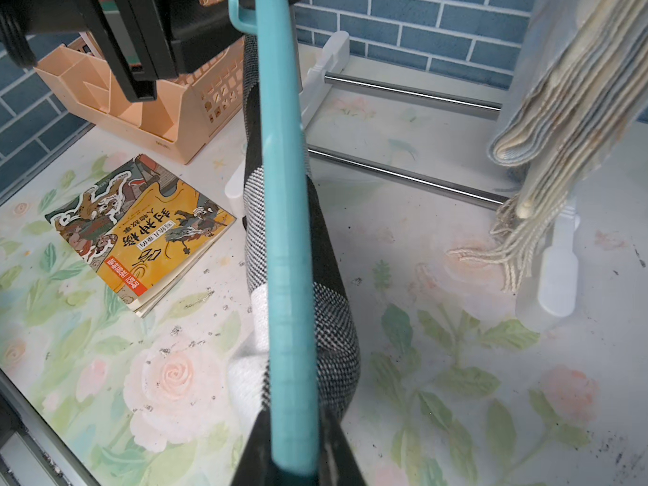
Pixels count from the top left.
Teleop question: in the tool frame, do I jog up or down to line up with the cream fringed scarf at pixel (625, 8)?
Up.
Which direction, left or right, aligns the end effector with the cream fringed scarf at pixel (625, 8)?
Right.
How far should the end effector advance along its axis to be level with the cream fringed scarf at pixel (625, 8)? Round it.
~14 cm.
